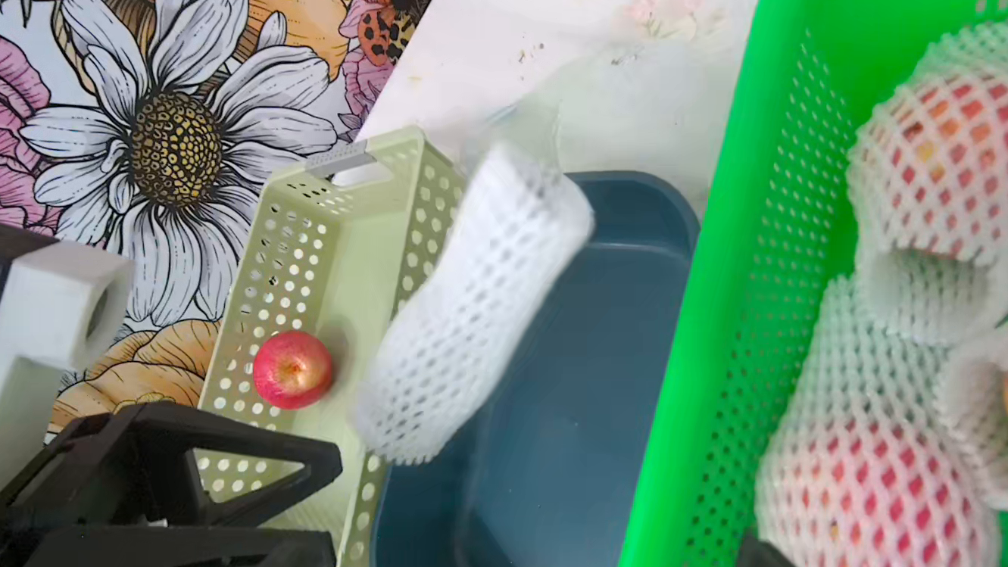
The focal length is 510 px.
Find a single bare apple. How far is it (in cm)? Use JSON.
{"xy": [294, 369], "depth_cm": 41.4}
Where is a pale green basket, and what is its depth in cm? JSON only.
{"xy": [300, 240], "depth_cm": 48.2}
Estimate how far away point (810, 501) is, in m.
0.176
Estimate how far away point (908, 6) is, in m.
0.229
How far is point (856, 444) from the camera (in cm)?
17.6
